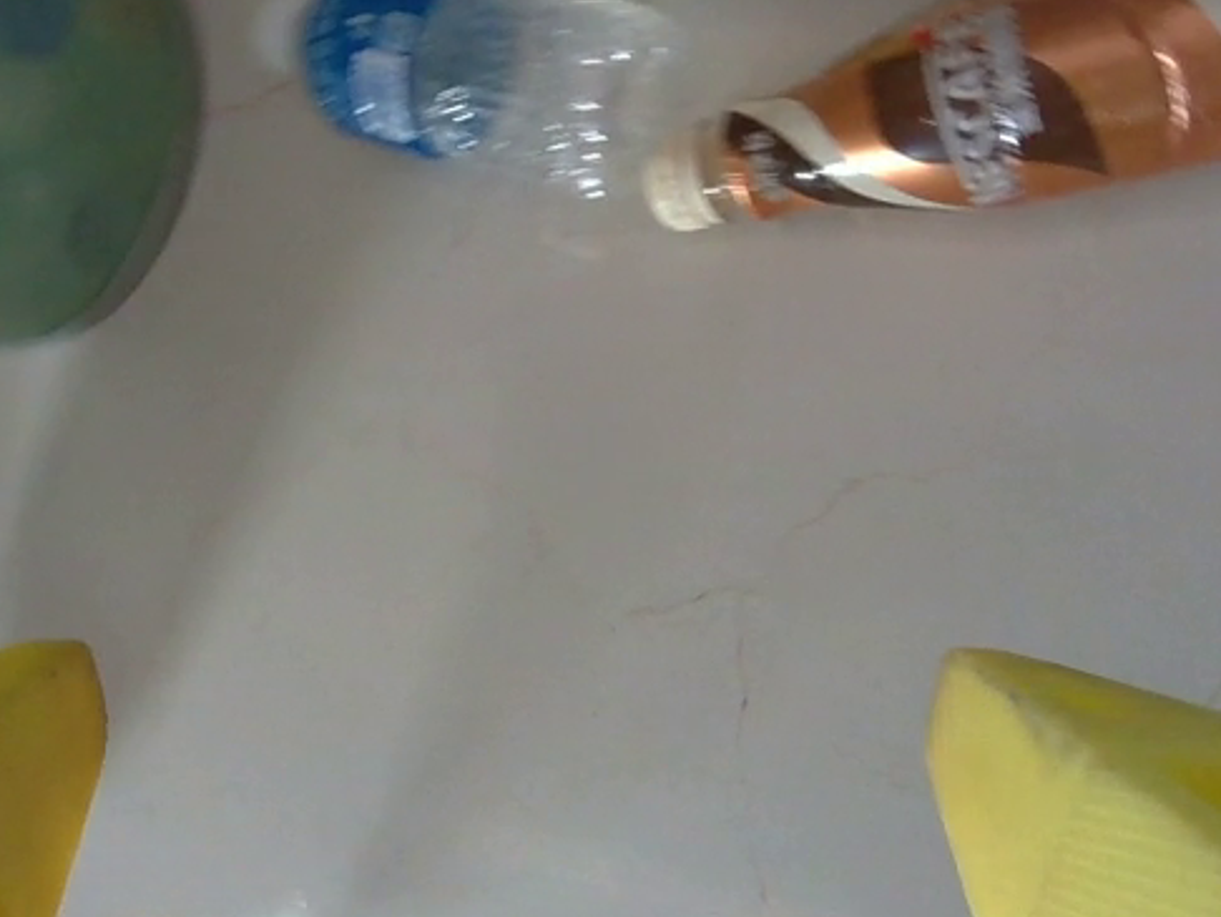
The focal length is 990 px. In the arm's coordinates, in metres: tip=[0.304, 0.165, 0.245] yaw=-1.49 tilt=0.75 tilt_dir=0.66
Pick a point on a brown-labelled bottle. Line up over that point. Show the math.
Brown-labelled bottle: pixel (1146, 59)
Where the gripper would land: (856, 548)
Offset right in the image ~ 0.077 m
Offset up in the image ~ 0.115 m
Image right, in the arm's axes = (cos(yaw), sin(yaw)) = (cos(-1.49), sin(-1.49)) = (0.081, -0.997)
Image up, in the arm's axes = (-sin(yaw), cos(yaw)) = (0.997, 0.081)
Move = offset right * image right + offset up * image up = 0.077 * (0.081, -0.997) + 0.115 * (0.997, 0.081) = (0.121, -0.067) m
Goal = tip + move = (0.304, 0.165) + (0.121, -0.067) = (0.425, 0.098) m
Length of the move = sqrt(0.121**2 + (-0.067)**2) = 0.138 m
Lined up before moving (within 0.02 m)? 0.138 >= 0.02, so no
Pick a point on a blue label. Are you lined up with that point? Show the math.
Blue label: pixel (365, 26)
Where the gripper would land: (856, 548)
Offset right in the image ~ -0.137 m
Offset up in the image ~ 0.167 m
Image right, in the arm's axes = (cos(yaw), sin(yaw)) = (cos(-1.49), sin(-1.49)) = (0.081, -0.997)
Image up, in the arm's axes = (-sin(yaw), cos(yaw)) = (0.997, 0.081)
Move = offset right * image right + offset up * image up = -0.137 * (0.081, -0.997) + 0.167 * (0.997, 0.081) = (0.155, 0.150) m
Goal = tip + move = (0.304, 0.165) + (0.155, 0.150) = (0.459, 0.315) m
Length of the move = sqrt(0.155**2 + 0.150**2) = 0.216 m
Lined up (within 0.02 m)? 0.216 >= 0.02, so no
